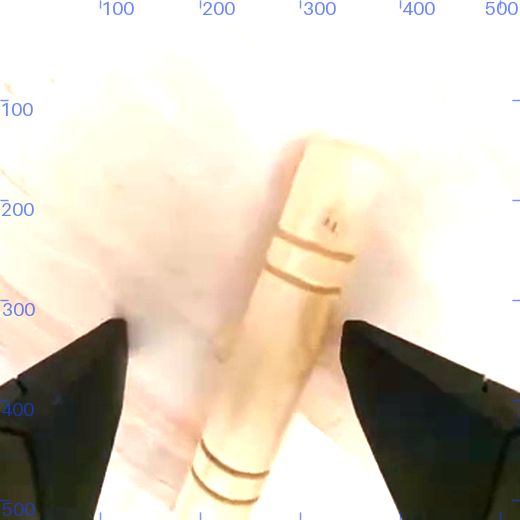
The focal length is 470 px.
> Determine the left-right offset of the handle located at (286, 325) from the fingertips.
0.8 centimeters right
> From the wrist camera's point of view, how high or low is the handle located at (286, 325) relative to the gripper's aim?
1.2 centimeters up
